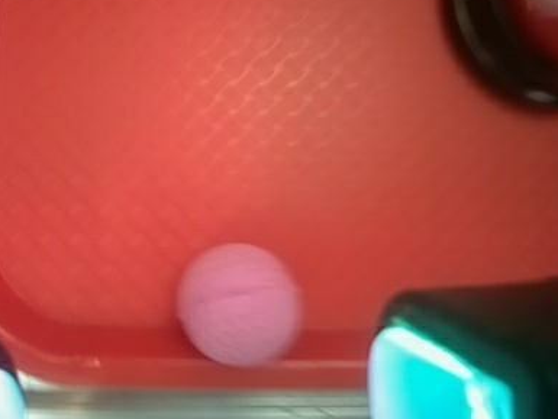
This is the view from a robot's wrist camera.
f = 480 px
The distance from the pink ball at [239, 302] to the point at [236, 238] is 4.3 cm.
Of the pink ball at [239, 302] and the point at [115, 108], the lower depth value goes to the pink ball at [239, 302].
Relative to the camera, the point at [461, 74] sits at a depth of 20.9 cm.
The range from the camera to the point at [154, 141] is 19.0 cm.
